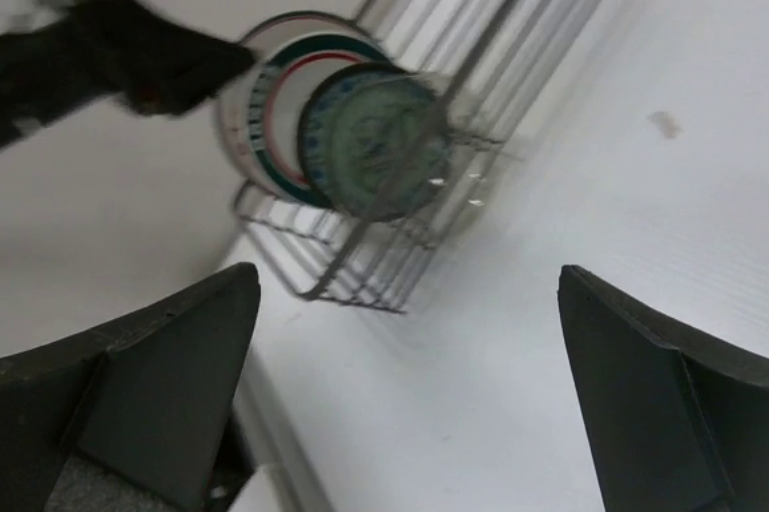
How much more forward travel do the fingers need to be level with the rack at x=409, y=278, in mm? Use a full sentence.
In the gripper's forward direction, the gap from the tips to the rack at x=409, y=278 measures 179 millimeters.
